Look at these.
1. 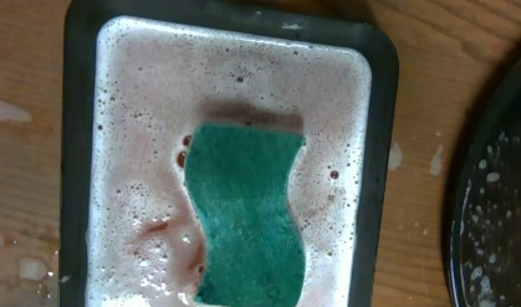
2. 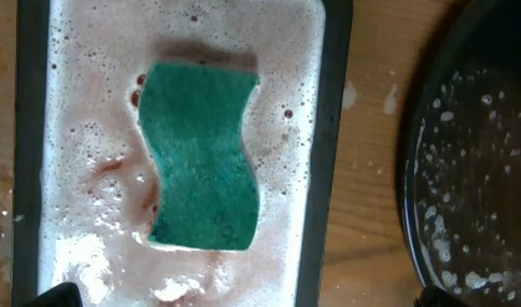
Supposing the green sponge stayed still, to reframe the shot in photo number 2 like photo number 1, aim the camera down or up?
up

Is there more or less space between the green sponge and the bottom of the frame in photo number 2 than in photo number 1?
more

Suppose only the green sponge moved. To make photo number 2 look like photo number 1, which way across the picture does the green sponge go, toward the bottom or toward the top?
toward the bottom

